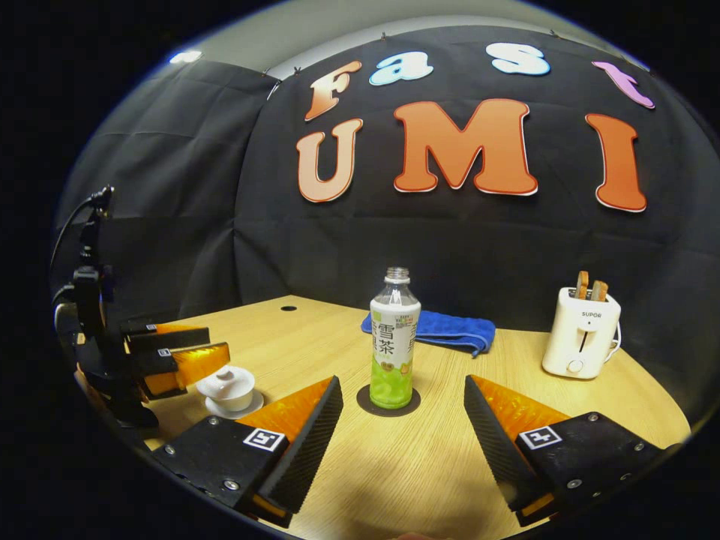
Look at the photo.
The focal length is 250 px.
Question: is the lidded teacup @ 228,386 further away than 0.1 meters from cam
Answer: Yes.

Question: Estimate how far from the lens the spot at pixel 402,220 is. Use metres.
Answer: The spot at pixel 402,220 sits about 0.576 meters away.

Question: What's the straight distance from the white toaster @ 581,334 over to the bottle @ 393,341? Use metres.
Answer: Somewhere around 0.296 meters.

